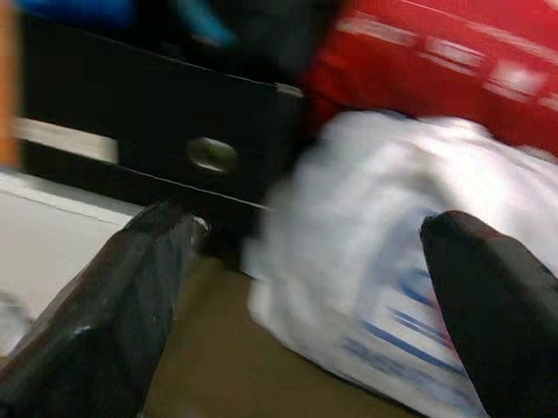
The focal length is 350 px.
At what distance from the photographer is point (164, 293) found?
7.7cm

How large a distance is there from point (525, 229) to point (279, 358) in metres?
0.19

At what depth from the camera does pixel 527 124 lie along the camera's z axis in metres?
0.29

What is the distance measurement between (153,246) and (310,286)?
203mm

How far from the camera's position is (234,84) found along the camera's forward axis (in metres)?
0.23

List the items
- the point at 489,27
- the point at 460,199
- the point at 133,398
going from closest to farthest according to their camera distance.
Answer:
the point at 133,398 → the point at 460,199 → the point at 489,27

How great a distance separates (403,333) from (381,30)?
0.823ft

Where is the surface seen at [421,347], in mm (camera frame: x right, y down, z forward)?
(95, 97, 235)

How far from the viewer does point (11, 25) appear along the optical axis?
24.5 cm

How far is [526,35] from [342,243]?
0.737 ft

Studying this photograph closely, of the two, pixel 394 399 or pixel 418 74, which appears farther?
pixel 418 74

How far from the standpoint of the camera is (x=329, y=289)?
0.821 feet

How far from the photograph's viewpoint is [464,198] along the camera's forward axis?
228mm

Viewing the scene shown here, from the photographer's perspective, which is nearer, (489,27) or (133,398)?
(133,398)

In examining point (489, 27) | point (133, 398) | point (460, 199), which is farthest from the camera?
point (489, 27)

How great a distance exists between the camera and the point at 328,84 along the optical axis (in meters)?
0.35

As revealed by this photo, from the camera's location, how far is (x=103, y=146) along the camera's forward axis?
272 mm

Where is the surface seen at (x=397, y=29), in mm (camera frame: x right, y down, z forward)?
(101, -152, 304)

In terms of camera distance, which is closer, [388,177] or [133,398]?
[133,398]

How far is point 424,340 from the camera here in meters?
0.23

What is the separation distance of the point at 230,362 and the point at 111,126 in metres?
0.20

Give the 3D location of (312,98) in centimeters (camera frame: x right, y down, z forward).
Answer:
(3.3, -11.1, 36.8)

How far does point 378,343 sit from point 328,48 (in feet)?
0.85
